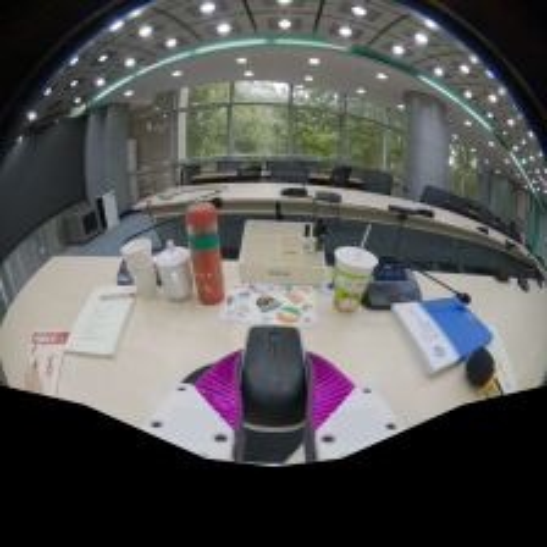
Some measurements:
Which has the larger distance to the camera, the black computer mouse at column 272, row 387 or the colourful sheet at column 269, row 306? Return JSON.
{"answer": "colourful sheet"}
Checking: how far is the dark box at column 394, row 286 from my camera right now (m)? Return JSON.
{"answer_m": 0.492}
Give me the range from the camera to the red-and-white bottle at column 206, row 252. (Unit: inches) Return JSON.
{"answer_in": 16.4}
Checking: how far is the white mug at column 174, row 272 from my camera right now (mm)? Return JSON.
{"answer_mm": 426}
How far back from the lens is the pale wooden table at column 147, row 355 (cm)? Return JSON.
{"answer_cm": 33.6}
